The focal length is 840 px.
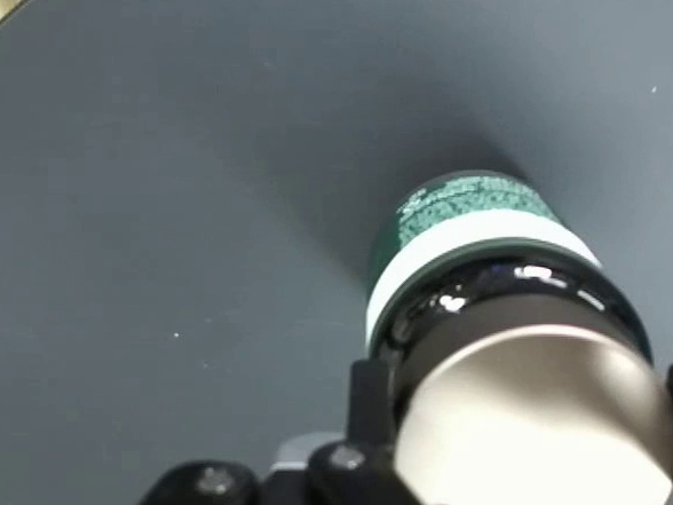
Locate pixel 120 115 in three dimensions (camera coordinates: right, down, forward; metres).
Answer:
(-0.069, -0.044, 0.278)

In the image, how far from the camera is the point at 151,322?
0.30 m

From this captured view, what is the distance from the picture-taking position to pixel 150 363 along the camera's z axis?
30.5 cm

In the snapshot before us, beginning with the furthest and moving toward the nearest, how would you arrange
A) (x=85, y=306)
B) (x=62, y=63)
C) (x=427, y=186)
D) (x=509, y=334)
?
1. (x=85, y=306)
2. (x=62, y=63)
3. (x=427, y=186)
4. (x=509, y=334)

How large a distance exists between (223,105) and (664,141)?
138mm

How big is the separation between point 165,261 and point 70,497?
0.11 metres

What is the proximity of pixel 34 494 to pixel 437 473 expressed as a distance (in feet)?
0.76

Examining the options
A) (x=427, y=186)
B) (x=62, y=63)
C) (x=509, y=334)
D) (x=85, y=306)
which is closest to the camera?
(x=509, y=334)

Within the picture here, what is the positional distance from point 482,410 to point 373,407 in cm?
2.2

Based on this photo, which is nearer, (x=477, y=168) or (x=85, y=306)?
(x=477, y=168)

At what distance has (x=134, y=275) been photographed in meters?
0.29

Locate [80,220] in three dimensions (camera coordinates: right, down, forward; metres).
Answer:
(-0.086, -0.010, 0.291)

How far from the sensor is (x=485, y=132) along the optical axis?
0.27 m

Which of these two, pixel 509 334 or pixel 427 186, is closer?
pixel 509 334

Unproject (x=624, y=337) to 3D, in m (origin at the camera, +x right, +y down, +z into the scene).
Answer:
(0.055, 0.016, 0.156)

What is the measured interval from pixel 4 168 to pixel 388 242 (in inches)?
5.53

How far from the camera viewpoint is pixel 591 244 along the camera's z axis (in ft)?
0.89

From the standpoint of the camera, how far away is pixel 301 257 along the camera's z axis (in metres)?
0.28

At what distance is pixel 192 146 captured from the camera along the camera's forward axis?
0.912ft

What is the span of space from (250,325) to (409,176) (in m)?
0.08

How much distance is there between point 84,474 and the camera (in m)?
0.32

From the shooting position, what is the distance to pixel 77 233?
0.29 metres

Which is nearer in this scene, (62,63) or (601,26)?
(601,26)
